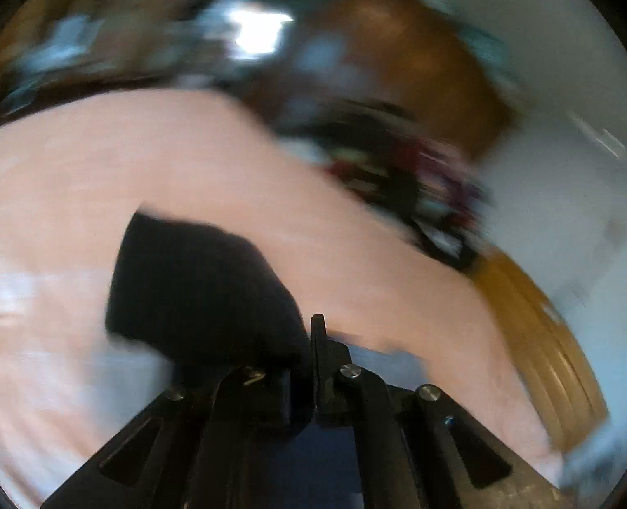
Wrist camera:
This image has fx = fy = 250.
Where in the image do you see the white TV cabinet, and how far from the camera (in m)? I can't spot any white TV cabinet.
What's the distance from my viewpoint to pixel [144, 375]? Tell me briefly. Relative to the camera, pixel [144, 375] sits at a depth of 0.14 metres.
